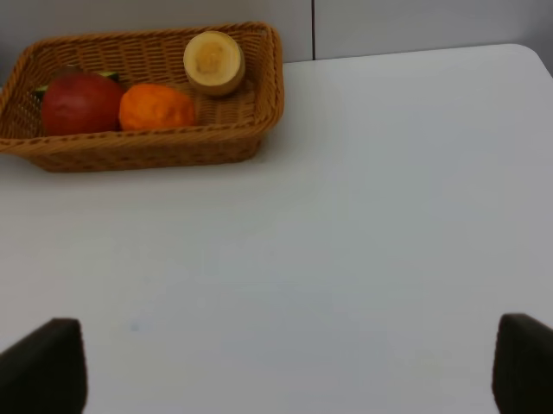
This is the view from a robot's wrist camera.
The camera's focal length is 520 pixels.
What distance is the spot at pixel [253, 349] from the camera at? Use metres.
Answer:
Its depth is about 0.396 metres.
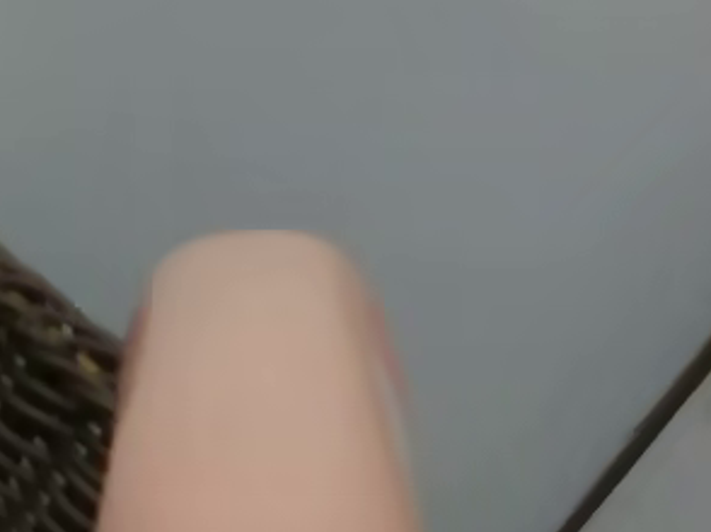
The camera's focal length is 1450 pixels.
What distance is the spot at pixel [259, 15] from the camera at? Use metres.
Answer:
Its depth is about 0.289 metres.
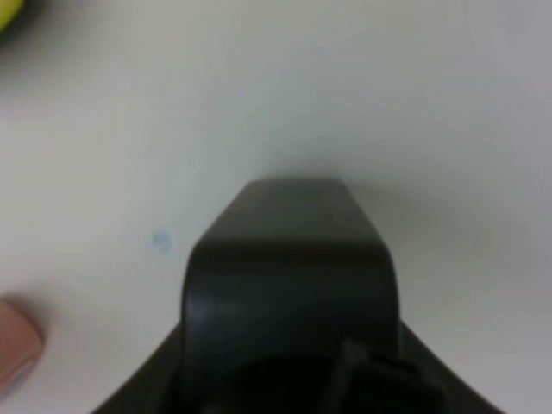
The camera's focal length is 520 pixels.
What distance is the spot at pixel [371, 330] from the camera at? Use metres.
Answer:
Its depth is about 0.082 metres.
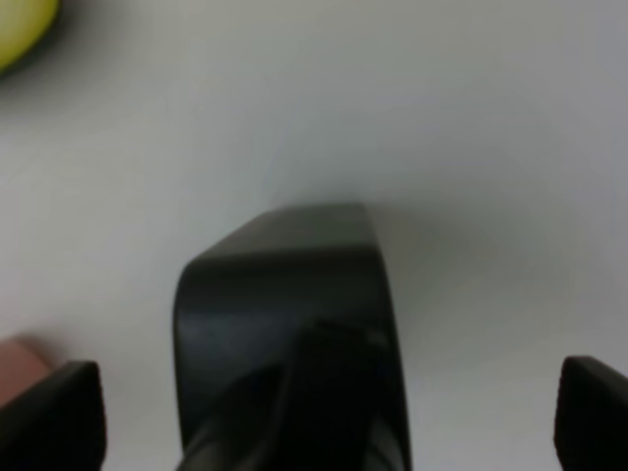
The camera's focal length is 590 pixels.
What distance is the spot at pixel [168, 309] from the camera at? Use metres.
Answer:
Its depth is about 0.193 metres.
